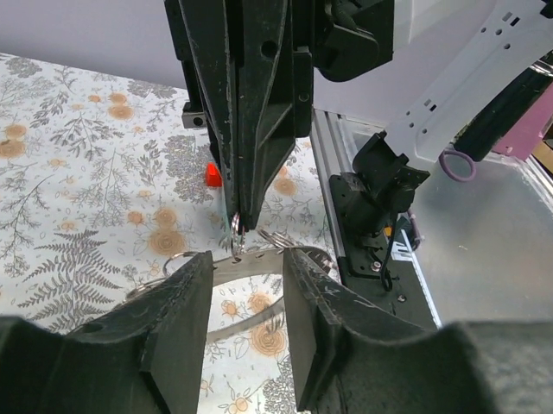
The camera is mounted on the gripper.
- Tell me the distance between the camera and the point at (86,252). Reply in plain English.
- 16.6 in from the camera.
- In this picture, how far from the camera is the point at (259,188)? Reply in plain English.
- 6.9 in.
- Camera distance of the point at (337,175)? Reply in plain English.
- Close to 25.3 in.
- Tell me the distance between the camera and the point at (97,272). Reply in plain English.
- 16.1 in or so.
- closest to cam between the point at (461,32) and the point at (337,328)? Reply in plain English.
- Closer: the point at (337,328)
- What's the camera depth reading for the point at (119,247)? Reply in plain English.
- 17.3 in or so.
